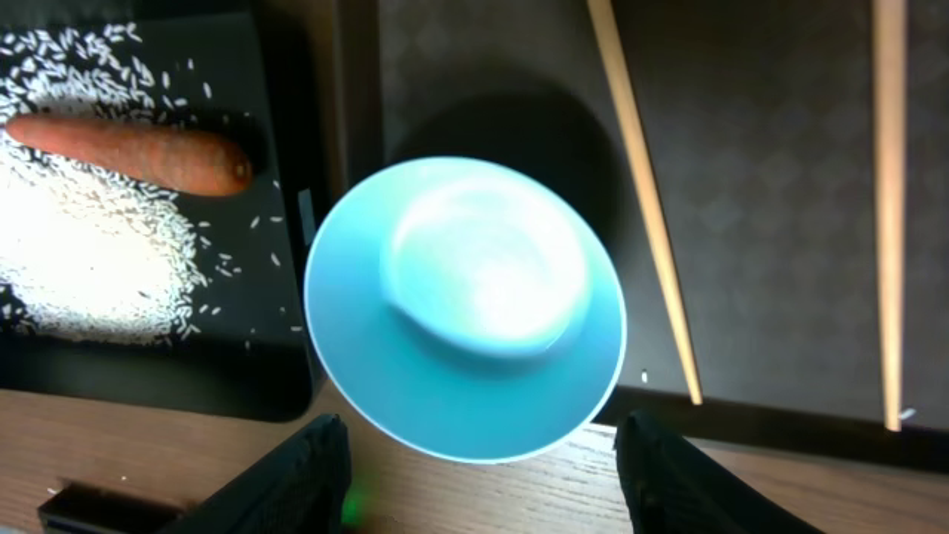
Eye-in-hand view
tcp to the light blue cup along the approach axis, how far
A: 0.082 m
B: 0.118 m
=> B
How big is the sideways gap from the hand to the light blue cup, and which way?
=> 0.005 m to the left.
